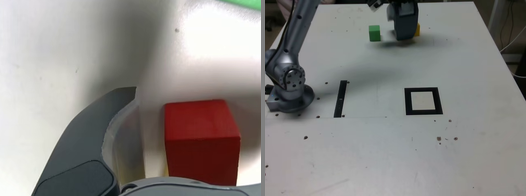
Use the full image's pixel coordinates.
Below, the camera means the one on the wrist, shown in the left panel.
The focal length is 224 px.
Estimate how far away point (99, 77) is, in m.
0.15
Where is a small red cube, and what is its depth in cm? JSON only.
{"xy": [201, 140], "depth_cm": 11.8}
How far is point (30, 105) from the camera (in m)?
0.17
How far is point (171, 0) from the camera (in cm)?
12.0
